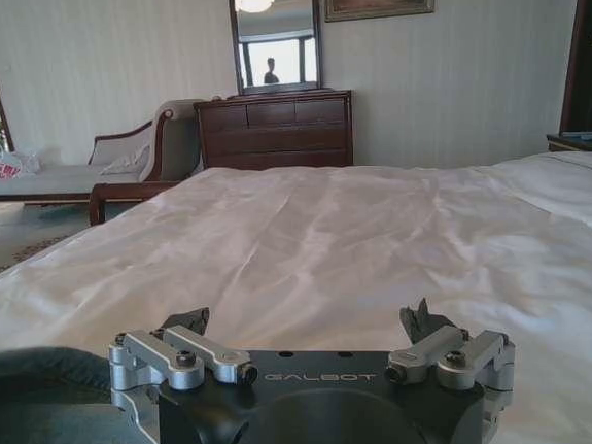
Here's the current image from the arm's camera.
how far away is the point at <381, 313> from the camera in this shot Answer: 545 millimeters
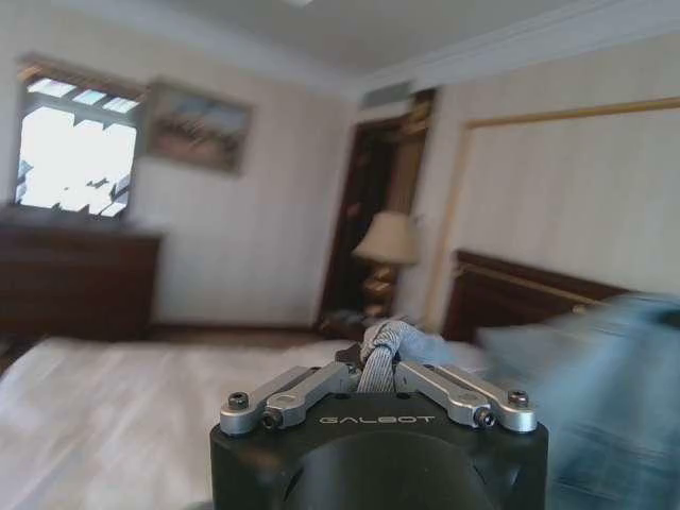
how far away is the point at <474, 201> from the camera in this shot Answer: 2572 millimeters
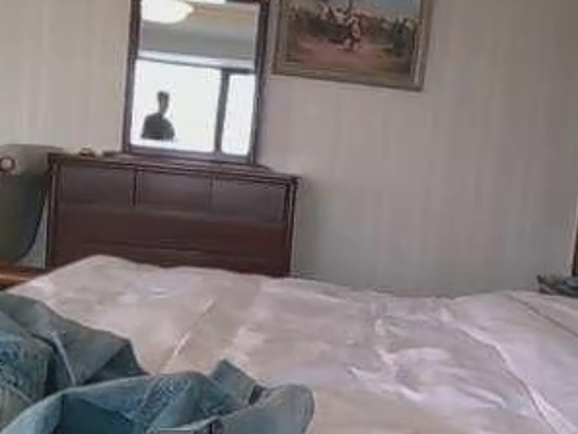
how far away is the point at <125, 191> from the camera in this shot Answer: 3704 millimeters
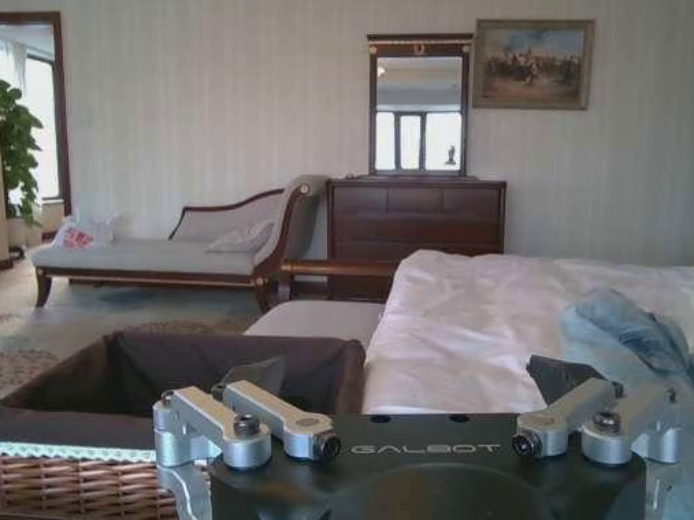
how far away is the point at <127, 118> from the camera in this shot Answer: 4079 millimeters
